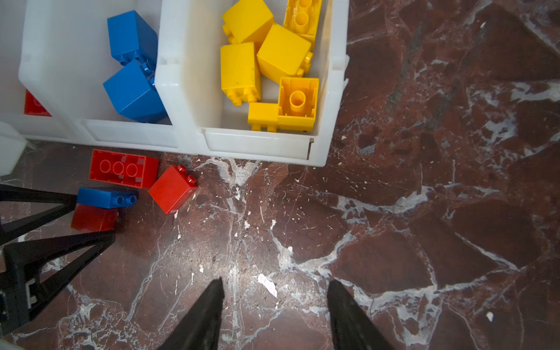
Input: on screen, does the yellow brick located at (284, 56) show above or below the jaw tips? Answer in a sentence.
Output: The yellow brick located at (284, 56) appears above the jaw tips in the shot.
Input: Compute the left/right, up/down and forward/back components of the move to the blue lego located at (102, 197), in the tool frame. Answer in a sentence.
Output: Measured from the fingertips in the tool frame, the blue lego located at (102, 197) lies 0.170 m to the left, 0.020 m down and 0.109 m forward.
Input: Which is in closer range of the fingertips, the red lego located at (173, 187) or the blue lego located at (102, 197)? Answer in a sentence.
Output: Of the red lego located at (173, 187) and the blue lego located at (102, 197), the one the claw is nearest to is the red lego.
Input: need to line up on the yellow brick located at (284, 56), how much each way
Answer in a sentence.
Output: Aligning the claw with the yellow brick located at (284, 56) in the gripper's frame takes 0.013 m to the right and 0.097 m up.
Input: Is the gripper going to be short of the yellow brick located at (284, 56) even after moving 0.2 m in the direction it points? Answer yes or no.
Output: no
